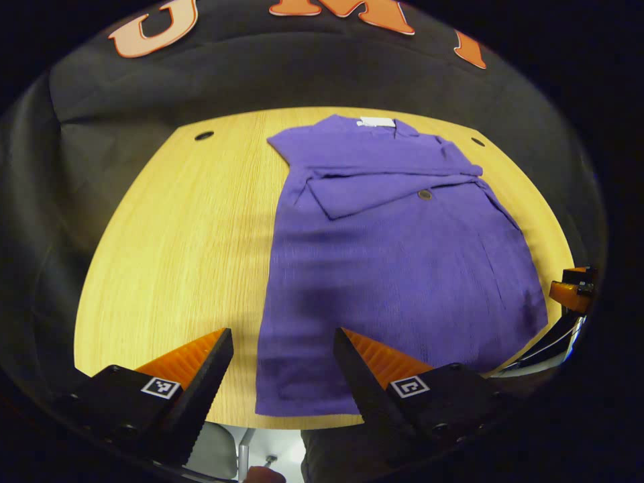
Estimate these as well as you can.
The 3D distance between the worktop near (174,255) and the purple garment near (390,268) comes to 28.1 cm.
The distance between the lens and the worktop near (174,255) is 24.4 cm.
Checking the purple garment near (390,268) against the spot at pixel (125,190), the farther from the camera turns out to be the spot at pixel (125,190).
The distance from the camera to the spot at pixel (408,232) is 27.3 cm.
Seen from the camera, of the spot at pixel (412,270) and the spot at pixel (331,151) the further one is the spot at pixel (331,151).
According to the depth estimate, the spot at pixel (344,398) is 15.1 cm from the camera.
